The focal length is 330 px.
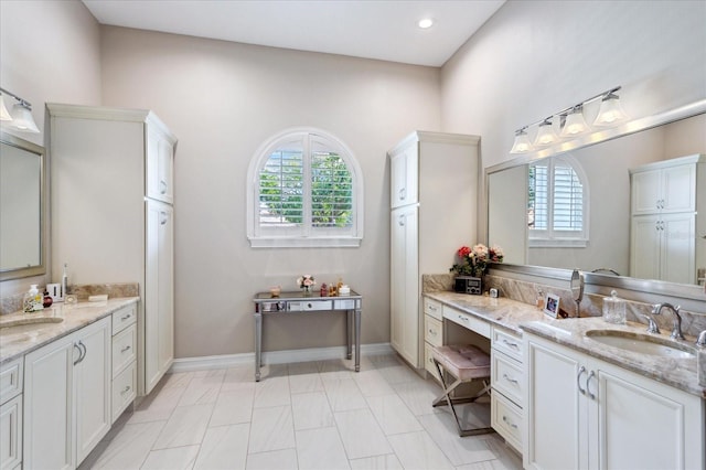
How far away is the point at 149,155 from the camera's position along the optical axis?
8.79 feet

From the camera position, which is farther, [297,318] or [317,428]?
[297,318]

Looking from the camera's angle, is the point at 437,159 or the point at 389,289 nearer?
the point at 437,159

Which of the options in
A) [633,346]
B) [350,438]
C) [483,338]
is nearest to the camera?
[633,346]

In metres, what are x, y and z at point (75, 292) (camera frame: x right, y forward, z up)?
(-2.11, 2.54, -0.44)

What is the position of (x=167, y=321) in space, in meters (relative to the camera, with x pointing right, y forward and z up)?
(-1.75, 3.14, -0.82)

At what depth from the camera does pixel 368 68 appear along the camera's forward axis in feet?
12.6

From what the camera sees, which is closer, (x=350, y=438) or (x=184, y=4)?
(x=350, y=438)

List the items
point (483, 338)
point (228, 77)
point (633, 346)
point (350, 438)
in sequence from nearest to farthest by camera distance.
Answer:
point (633, 346)
point (350, 438)
point (483, 338)
point (228, 77)

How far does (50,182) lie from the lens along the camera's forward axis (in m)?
2.50

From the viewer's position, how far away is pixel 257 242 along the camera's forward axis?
11.6 feet

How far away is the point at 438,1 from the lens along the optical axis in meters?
2.93

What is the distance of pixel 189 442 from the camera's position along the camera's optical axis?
224cm

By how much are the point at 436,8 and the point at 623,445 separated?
11.0ft

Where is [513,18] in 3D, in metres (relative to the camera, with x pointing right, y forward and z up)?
(1.37, 2.84, 1.84)

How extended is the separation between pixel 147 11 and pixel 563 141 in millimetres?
3696

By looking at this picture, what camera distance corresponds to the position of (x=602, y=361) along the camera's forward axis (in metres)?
1.37

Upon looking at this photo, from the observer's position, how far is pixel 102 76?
3242 millimetres

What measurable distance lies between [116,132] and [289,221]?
1673 mm

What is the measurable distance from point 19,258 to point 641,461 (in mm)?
3493

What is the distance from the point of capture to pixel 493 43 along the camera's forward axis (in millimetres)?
3080

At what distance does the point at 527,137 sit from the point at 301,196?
2.21m

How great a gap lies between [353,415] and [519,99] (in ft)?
9.45
